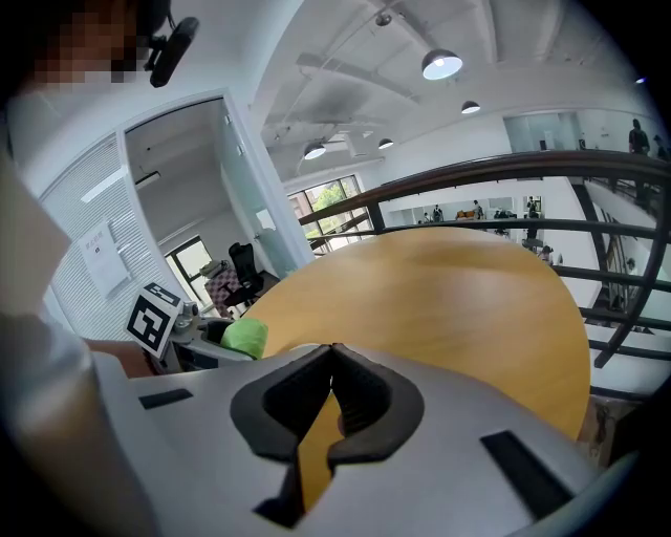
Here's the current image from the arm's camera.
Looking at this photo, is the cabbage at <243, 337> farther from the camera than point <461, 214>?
no
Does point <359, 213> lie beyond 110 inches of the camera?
yes
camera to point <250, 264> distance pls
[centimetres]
219.7 centimetres from the camera.
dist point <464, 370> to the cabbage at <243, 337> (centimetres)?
Approximately 31.3 centimetres.
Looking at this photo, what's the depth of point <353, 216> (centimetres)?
About 594.8 centimetres from the camera.
